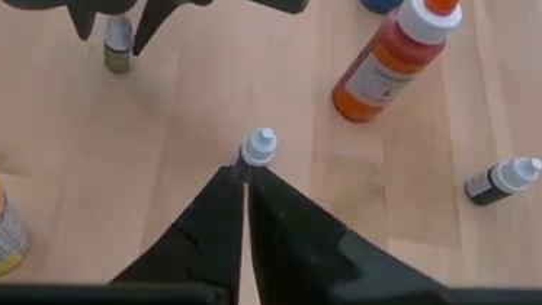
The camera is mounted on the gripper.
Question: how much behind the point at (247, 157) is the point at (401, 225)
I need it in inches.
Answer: 1.6 inches

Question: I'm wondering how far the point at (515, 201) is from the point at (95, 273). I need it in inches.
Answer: 10.4 inches

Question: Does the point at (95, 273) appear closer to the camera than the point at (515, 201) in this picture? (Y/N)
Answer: Y

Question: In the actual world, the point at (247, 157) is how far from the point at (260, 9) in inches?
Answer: 5.4 inches

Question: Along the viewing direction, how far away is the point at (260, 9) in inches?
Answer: 13.5 inches

